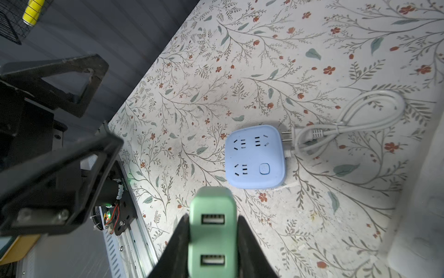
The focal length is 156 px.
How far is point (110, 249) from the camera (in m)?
0.38
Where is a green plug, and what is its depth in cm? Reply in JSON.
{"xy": [213, 238], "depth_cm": 8.0}
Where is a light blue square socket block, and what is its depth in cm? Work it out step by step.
Location: (255, 156)
Edge pixels: (224, 160), (284, 154)
Size in pixels = √((284 − 224)² + (160 − 154)²) = 60 px
Physical size ≈ 9.8 cm
Distance from the camera = focal length × physical size ÷ size in pixels = 156 × 9.8 ÷ 60 = 25.5 cm
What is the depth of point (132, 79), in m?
0.59
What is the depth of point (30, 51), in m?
0.41
